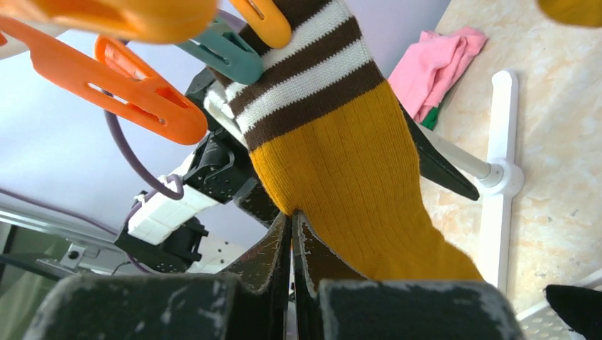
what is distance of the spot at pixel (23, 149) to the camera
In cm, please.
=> Its depth is about 70.5 centimetres.
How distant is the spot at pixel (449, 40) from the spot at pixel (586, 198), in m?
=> Roughly 0.394 metres in a straight line.
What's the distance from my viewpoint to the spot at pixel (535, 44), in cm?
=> 48.0 centimetres, roughly.
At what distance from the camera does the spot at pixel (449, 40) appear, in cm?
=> Around 60.7 centimetres.
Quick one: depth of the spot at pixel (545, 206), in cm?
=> Estimated at 38.1 centimetres.
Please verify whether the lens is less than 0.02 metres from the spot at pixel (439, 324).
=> No
